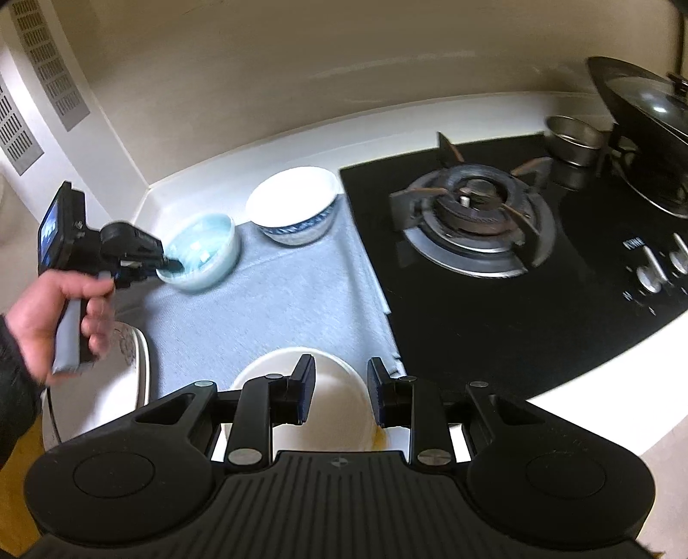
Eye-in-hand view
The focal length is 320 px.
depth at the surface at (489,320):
28.6 centimeters
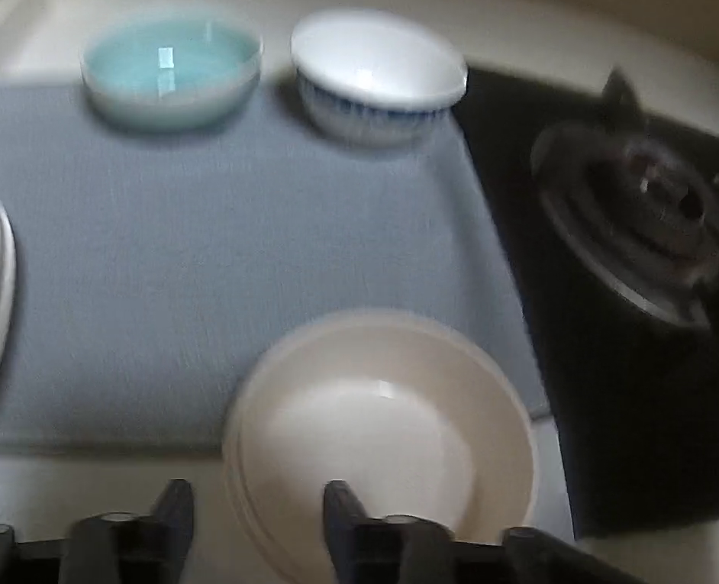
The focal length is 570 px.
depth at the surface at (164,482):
21.8 centimeters
